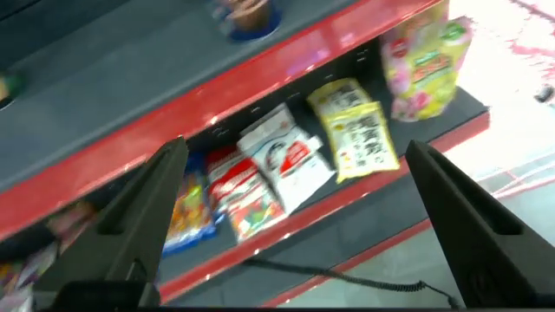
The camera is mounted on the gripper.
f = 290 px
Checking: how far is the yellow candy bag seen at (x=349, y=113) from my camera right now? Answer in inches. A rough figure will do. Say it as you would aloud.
Twenty-eight inches.
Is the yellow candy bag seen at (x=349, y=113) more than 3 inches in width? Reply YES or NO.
YES.
